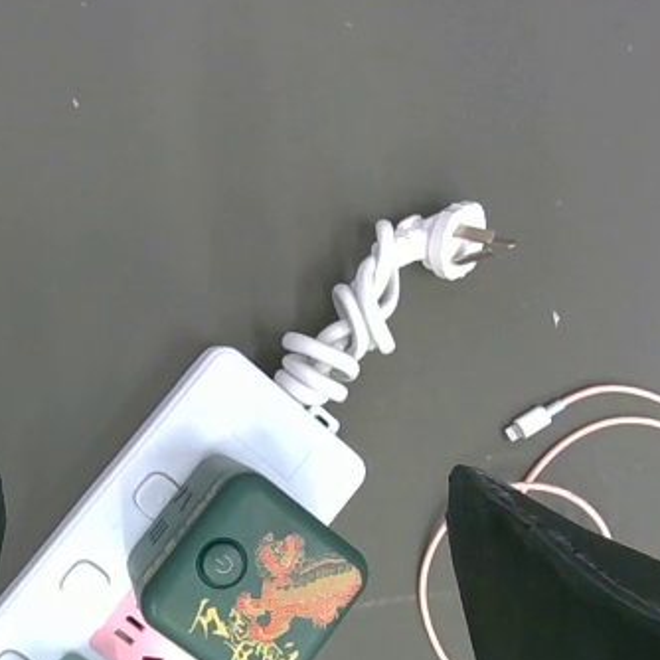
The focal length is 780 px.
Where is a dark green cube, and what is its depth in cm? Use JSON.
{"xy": [249, 583], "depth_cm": 23.2}
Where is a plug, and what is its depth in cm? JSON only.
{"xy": [451, 240], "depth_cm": 31.0}
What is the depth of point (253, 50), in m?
0.321
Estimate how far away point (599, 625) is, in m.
0.086
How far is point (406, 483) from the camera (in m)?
0.336
